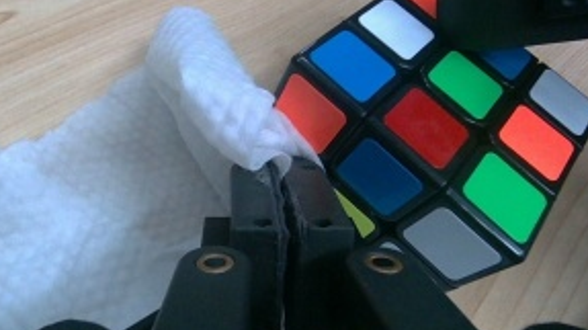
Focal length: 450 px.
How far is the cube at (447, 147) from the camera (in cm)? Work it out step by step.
Real size ≈ 5.5 cm
Opposite edges: (314, 44), (542, 221)
Apparent size = √((542 - 314)² + (221 - 44)²) = 289 px
Depth = focal length · real size / apparent size = 450 · 5.5 / 289 = 8.6 cm
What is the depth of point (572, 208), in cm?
16.7
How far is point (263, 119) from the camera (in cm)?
8.2
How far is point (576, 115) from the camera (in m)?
0.098
